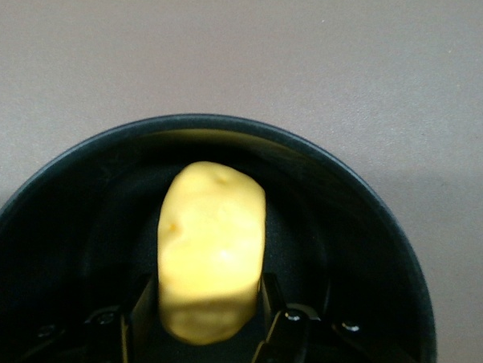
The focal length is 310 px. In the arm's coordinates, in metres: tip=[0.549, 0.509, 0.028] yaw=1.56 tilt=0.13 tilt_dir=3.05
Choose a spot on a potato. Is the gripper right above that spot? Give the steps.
Potato: at (210, 246)
Where the gripper would land: (207, 287)
Offset right in the picture: about 0.004 m
Offset up in the picture: about 0.028 m
Picture right, in the arm's axes = (cos(yaw), sin(yaw)) = (cos(1.56), sin(1.56)) = (0.011, 1.000)
Picture up, in the arm's axes = (-sin(yaw), cos(yaw)) = (-1.000, 0.011)
Move = offset right * picture right + offset up * picture up = 0.004 * (0.011, 1.000) + 0.028 * (-1.000, 0.011) = (-0.028, 0.004) m
New position = tip + move = (0.549, 0.509) + (-0.028, 0.004) = (0.521, 0.513) m
Distance to move = sqrt((-0.028)^2 + 0.004^2) = 0.028 m
Lined up (within 0.02 m)? 0.028 >= 0.02, so no
